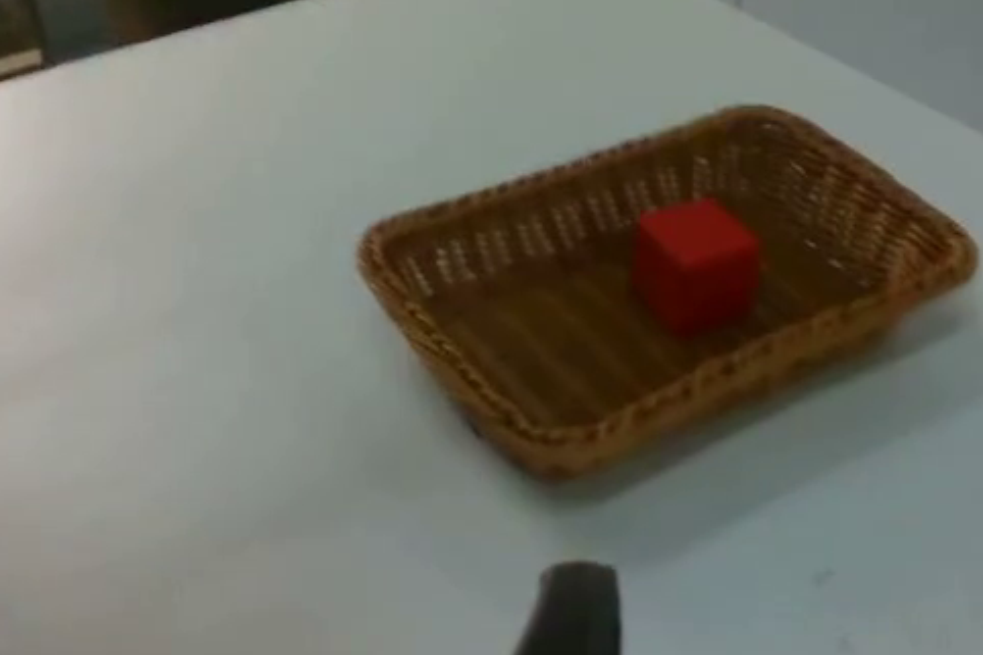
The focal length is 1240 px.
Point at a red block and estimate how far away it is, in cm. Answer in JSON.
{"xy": [696, 270], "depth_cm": 63.2}
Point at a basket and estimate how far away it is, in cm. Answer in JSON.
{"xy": [502, 280], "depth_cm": 68.9}
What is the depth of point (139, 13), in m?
2.16
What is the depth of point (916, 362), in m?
0.68
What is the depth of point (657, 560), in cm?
56.7
